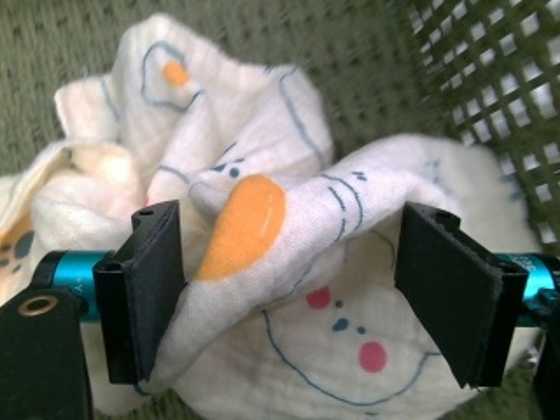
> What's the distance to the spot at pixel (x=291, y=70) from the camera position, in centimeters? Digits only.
16.7
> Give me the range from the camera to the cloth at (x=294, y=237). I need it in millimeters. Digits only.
91
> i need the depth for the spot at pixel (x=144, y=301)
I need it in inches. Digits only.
2.9
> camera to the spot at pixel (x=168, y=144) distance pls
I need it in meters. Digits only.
0.134
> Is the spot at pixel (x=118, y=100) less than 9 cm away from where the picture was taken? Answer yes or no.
no
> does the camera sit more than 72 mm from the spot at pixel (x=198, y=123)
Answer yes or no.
yes
